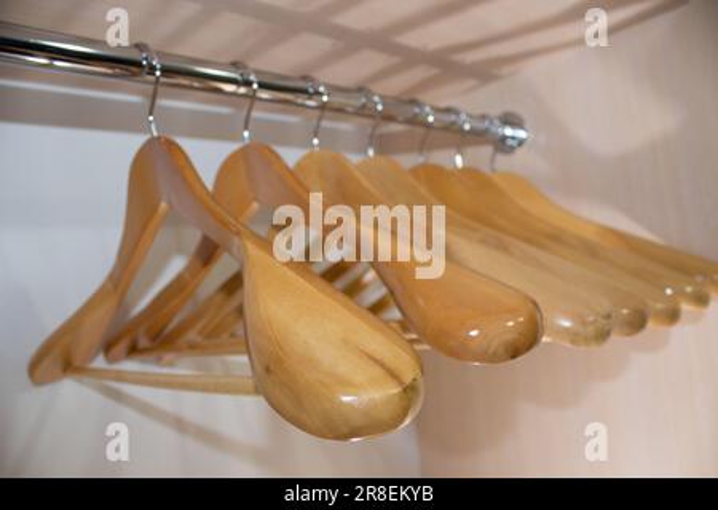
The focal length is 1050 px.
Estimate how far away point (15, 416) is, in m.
1.037
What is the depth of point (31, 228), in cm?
106.5
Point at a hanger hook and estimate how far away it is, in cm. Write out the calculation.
Position in the image: (158, 72)
Edges: (145, 43), (155, 136)
Size in pixels = sqrt((155 - 145)**2 + (136 - 43)**2) = 94 px
Actual size ~ 7.5 cm
Depth = focal length * actual size / size in pixels = 1050 * 7.5 / 94 = 83.8 cm
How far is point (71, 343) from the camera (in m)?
0.974
